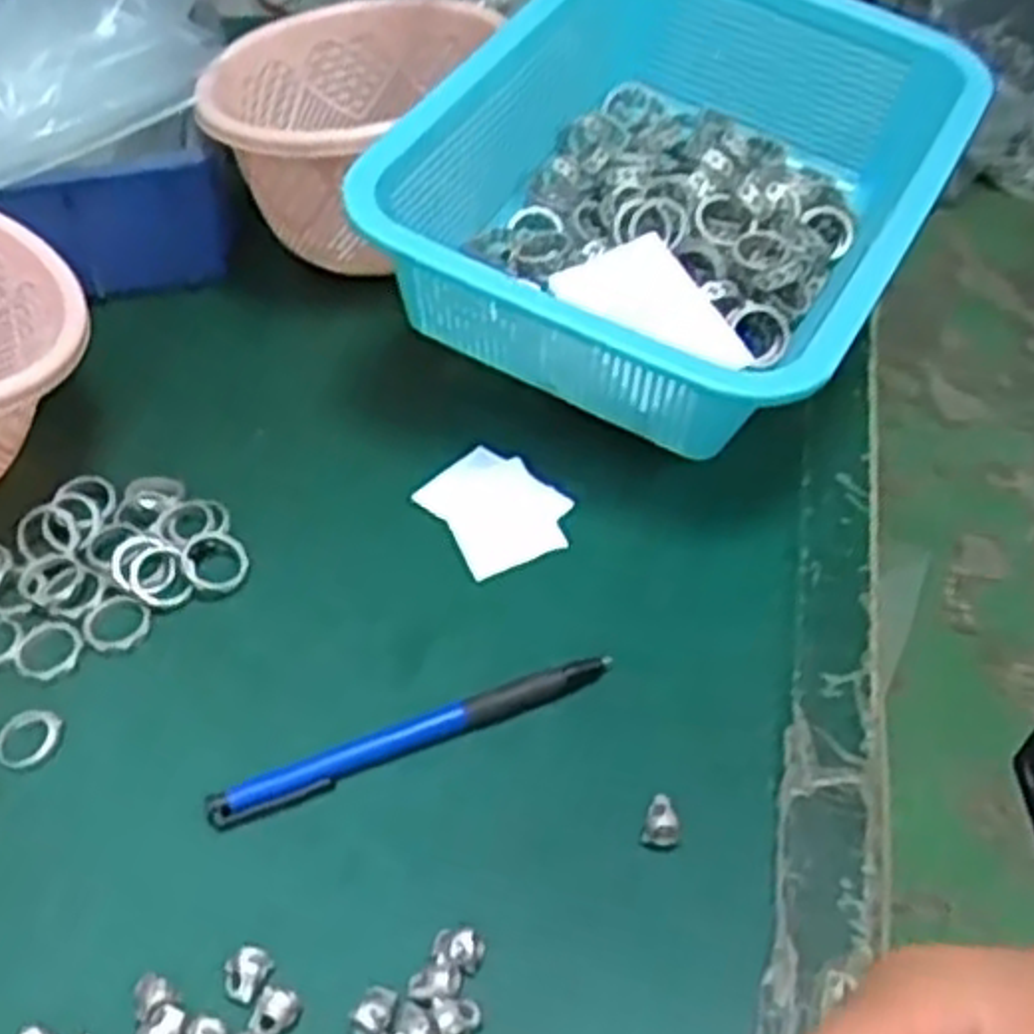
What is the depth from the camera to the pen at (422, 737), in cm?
39.9
